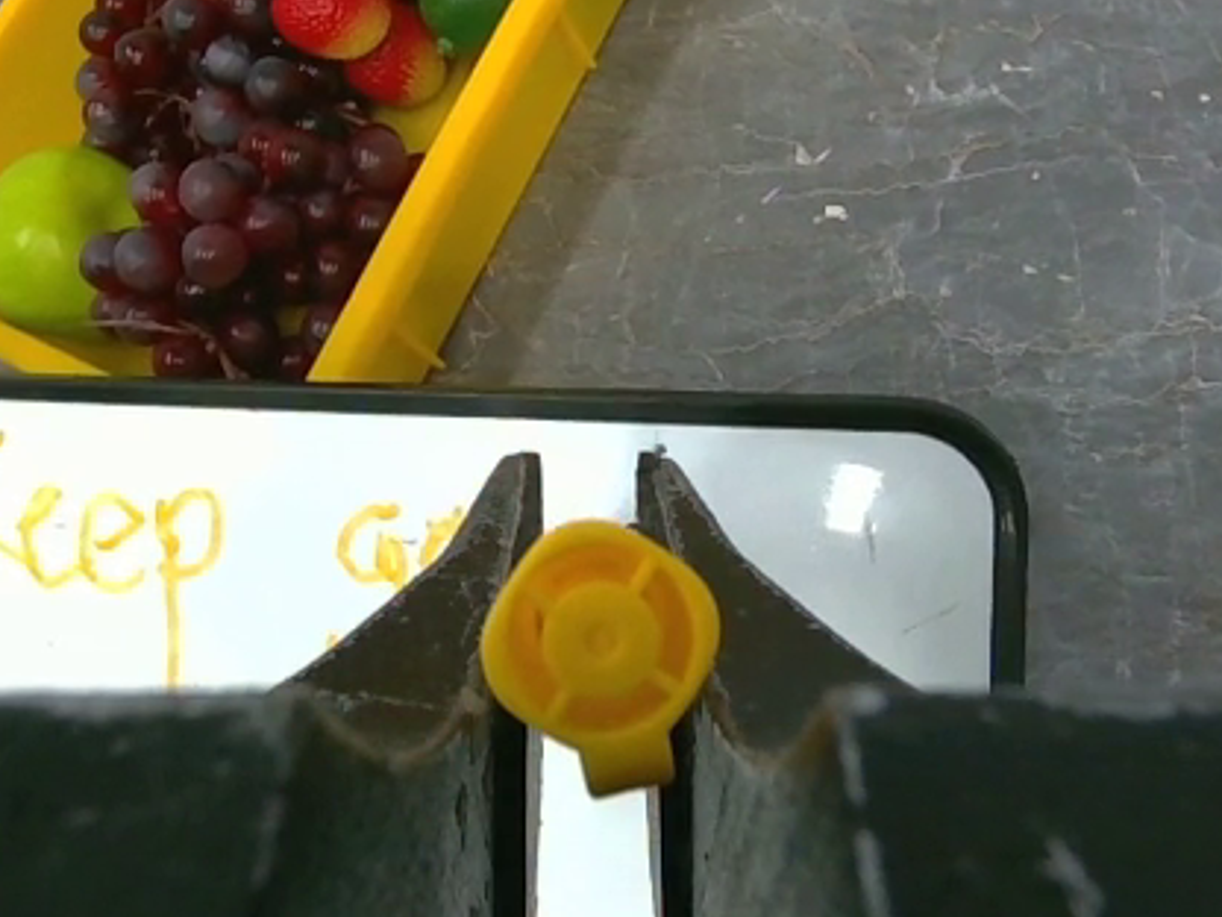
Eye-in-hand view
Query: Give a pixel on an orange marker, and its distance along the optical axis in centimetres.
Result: (600, 651), 8.1 cm
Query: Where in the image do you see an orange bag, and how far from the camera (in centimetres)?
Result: I can't tell, because I don't see any orange bag.
